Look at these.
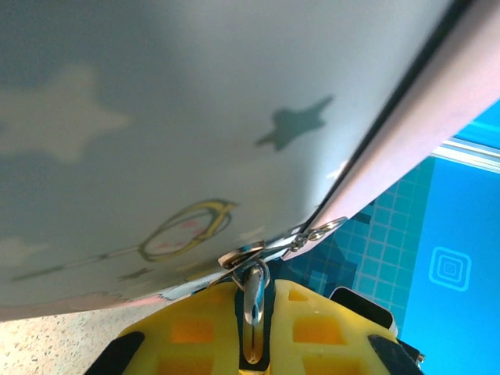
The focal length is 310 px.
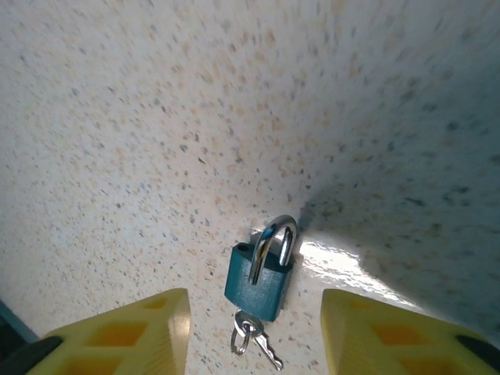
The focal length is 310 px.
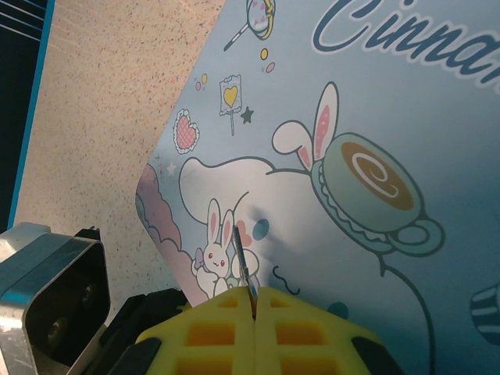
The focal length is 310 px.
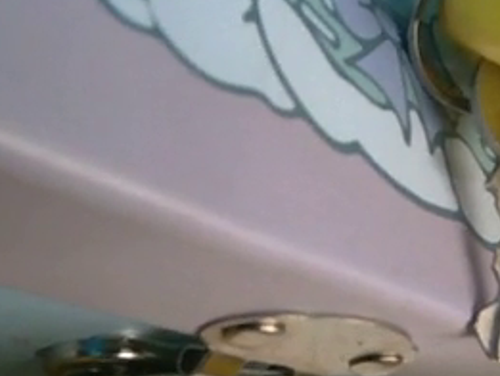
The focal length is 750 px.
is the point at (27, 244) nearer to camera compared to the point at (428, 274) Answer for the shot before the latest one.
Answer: no
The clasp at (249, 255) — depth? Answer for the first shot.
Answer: 0.079 m
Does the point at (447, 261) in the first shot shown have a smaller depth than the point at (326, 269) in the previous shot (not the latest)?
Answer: no
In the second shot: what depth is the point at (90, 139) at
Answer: 0.186 m
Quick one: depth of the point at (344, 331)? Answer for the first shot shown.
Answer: 0.064 m
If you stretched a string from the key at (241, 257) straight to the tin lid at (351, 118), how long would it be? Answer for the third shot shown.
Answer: 0.056 m
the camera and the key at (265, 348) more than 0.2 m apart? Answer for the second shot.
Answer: no
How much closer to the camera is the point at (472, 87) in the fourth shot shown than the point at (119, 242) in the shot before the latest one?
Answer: 0.238 m
